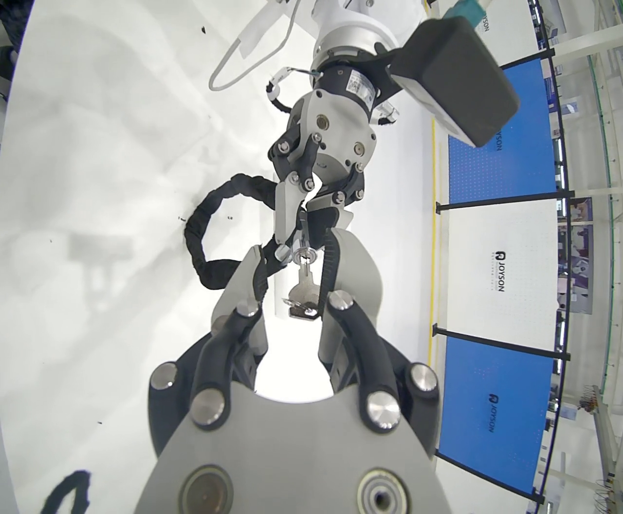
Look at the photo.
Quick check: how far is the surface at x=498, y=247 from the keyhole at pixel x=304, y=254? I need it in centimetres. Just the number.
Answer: 317
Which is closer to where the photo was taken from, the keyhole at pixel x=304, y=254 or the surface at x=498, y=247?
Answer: keyhole at pixel x=304, y=254
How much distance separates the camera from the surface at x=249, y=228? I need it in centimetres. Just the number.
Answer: 45
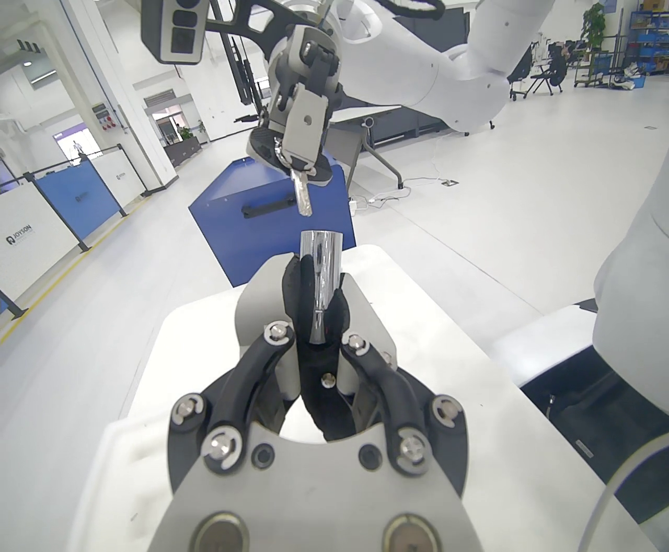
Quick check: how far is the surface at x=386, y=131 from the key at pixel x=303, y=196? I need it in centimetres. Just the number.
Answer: 467
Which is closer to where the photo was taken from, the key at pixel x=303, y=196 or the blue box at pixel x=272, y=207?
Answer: key
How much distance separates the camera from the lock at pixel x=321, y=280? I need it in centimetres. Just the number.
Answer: 12
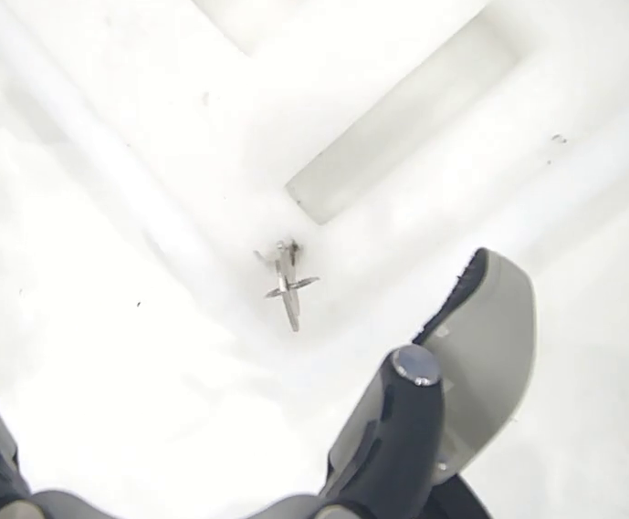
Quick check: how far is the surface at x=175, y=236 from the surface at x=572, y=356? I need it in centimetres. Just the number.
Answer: 18
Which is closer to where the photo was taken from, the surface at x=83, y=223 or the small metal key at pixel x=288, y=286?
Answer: small metal key at pixel x=288, y=286
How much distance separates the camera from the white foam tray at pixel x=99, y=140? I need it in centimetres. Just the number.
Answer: 17
